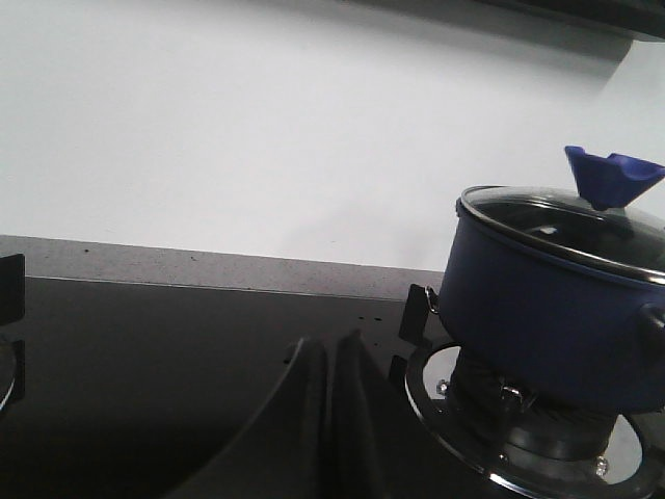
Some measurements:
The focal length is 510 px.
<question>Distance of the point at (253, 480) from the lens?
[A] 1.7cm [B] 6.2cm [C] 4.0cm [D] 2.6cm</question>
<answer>B</answer>
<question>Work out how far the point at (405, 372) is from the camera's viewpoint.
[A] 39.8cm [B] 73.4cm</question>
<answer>A</answer>
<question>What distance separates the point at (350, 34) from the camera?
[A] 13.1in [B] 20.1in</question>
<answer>B</answer>
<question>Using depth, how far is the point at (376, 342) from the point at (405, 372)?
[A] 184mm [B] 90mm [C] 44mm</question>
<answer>C</answer>
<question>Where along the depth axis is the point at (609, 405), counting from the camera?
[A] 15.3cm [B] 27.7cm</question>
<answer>B</answer>
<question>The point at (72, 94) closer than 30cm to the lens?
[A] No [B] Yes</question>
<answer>A</answer>
